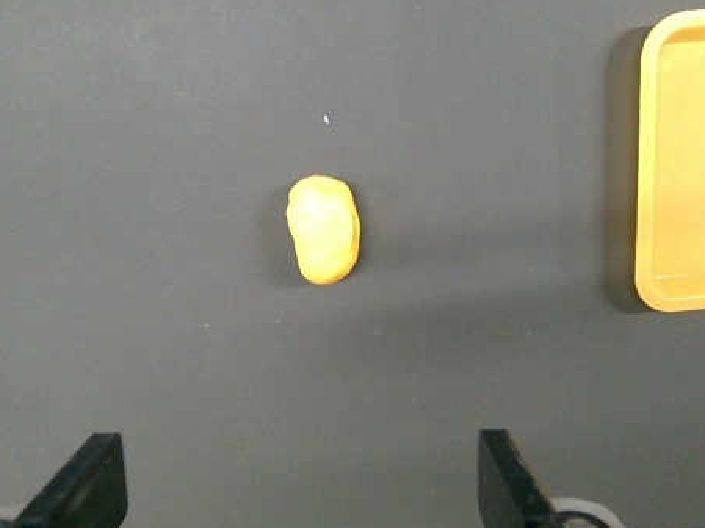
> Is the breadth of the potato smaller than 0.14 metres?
yep
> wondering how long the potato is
0.092 metres
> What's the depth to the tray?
0.580 metres
